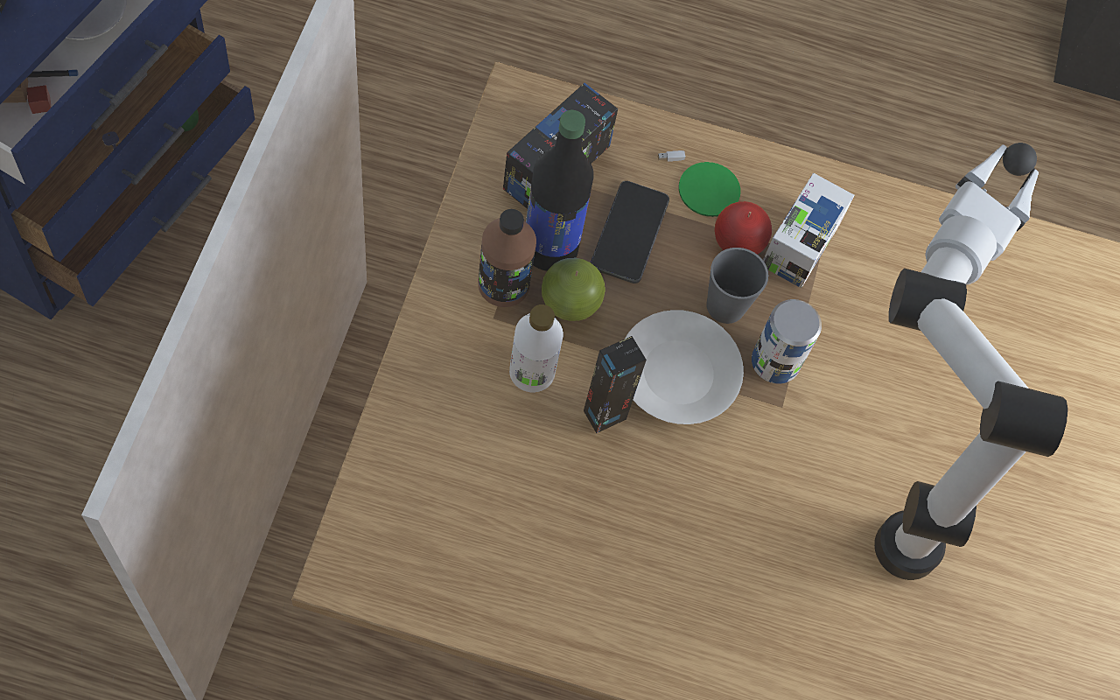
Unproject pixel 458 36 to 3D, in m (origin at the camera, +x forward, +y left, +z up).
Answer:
(3.198, 0.216, 0.664)

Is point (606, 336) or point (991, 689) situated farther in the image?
point (606, 336)

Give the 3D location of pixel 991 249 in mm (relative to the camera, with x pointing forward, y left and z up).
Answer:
(1715, -490, 114)

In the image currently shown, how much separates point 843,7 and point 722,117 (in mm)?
420

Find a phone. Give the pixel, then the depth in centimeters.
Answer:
[630, 232], 206.3 centimeters

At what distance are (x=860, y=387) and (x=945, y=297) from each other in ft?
1.21

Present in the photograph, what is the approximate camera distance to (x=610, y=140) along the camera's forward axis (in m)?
2.11

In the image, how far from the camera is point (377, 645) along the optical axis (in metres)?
2.62

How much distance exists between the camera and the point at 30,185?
93.16 inches

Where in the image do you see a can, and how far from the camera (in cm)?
(786, 341), 188.5 cm

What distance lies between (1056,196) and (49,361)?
2.04 meters

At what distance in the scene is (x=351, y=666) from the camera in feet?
8.53

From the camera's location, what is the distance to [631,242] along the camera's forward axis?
80.93 inches

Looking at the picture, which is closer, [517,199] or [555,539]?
[555,539]

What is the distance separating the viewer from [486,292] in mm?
1988

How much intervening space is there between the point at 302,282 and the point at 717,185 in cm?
68.5

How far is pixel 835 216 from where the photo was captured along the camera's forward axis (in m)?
2.02

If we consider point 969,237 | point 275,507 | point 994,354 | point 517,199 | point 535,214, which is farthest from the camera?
point 275,507

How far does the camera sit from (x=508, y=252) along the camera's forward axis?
1.89 m
